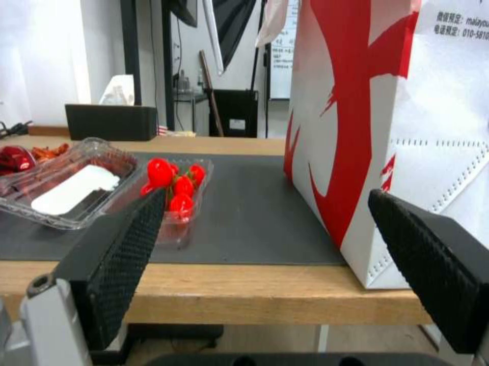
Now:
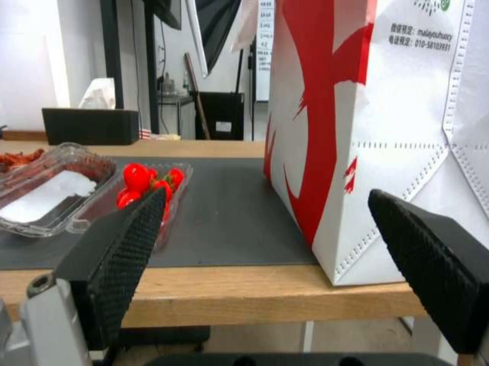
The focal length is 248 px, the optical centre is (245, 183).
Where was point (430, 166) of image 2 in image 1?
[474, 166]
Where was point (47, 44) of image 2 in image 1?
[70, 42]
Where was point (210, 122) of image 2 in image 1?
[224, 120]
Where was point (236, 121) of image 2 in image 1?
[250, 119]
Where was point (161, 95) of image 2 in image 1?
[177, 92]
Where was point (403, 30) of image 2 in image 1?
[450, 19]
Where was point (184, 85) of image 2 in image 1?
[199, 83]
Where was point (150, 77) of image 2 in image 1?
[166, 74]
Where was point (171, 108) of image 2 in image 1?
[186, 105]
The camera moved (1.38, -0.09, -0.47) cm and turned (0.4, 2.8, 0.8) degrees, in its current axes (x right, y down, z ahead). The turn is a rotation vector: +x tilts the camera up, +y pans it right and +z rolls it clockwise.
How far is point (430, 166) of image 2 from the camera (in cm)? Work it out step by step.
In image 1: (474, 166)
Lens distortion: small
Without the rotation = (474, 166) rotated by (-0.4, -2.8, -0.8) degrees = (452, 165)
Disparity in x = 452 - 430 = 22 px
Pixels from centre = 452 - 245 = 207 px
Depth = (focal length × move right - pixels from centre × move ahead) / disparity = (248 × 1.38 - 207 × (-0.47)) / 22 = (342.24 - (-97.29)) / 22 = 439.53 / 22 = 20.0 cm
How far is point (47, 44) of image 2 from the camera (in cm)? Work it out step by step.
In image 1: (70, 42)
Lens distortion: small, but non-square pixels can throw off triangulation
Depth ≈ 70.2 cm
